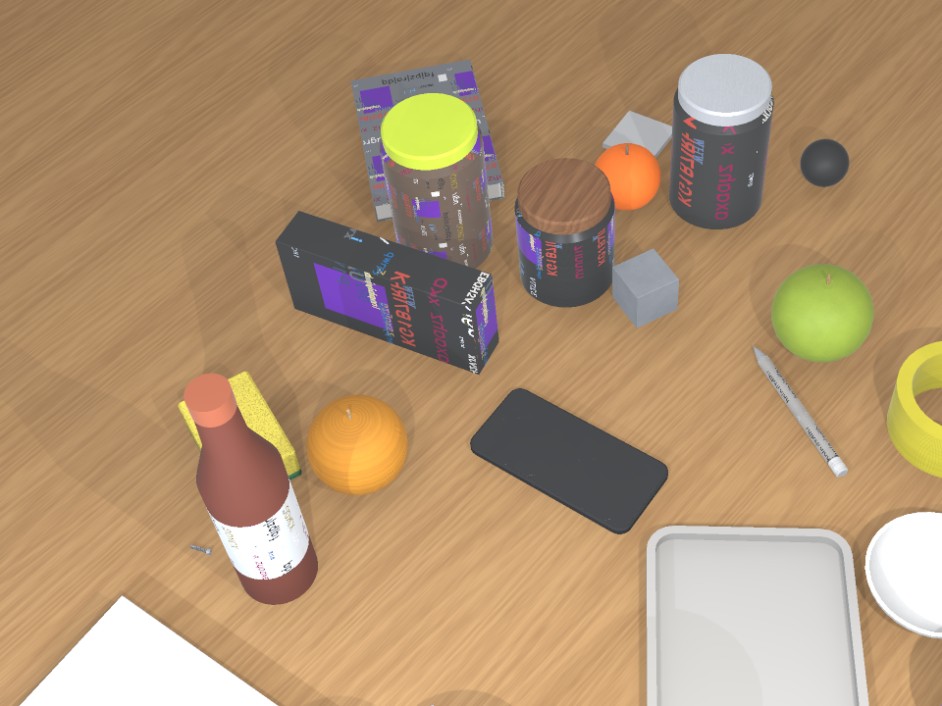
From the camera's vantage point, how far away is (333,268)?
1.11 metres

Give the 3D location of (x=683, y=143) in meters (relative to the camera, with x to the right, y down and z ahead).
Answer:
(0.179, -0.176, 1.137)

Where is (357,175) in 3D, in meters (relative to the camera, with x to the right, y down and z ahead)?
(-0.108, -0.169, 1.282)

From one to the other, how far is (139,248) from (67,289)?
2.97 inches

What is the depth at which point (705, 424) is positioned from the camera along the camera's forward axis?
1.08 meters

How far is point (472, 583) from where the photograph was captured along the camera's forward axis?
100.8 centimetres

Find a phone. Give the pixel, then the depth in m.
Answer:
(570, 460), 1.058 m

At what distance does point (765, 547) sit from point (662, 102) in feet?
1.62

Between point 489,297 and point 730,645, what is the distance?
1.084 ft

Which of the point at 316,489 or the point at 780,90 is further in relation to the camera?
the point at 780,90

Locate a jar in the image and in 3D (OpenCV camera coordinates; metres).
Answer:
(720, 140), at (0.205, -0.175, 1.110)

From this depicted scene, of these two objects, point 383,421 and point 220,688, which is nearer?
point 220,688

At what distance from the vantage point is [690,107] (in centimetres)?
110.5

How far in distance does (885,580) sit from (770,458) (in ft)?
0.43

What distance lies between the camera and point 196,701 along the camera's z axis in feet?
3.08

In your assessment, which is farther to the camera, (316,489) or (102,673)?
(316,489)

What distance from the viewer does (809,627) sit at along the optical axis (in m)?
0.96

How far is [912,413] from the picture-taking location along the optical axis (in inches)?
39.81

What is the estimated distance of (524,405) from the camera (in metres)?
1.09
